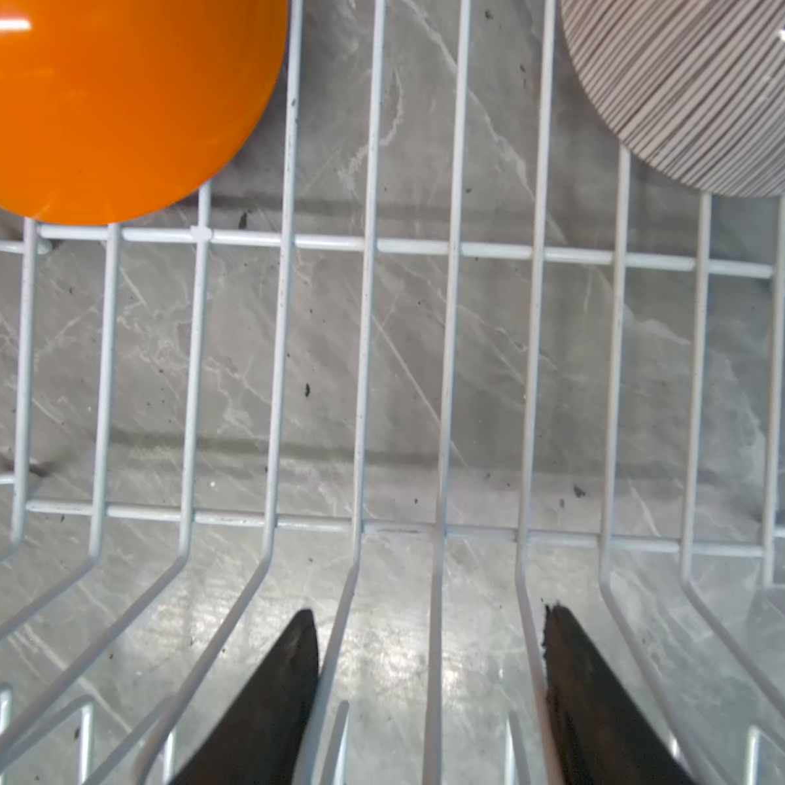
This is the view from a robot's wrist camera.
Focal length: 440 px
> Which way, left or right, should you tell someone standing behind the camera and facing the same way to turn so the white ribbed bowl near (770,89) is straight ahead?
Right.
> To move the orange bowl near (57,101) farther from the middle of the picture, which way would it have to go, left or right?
Left.
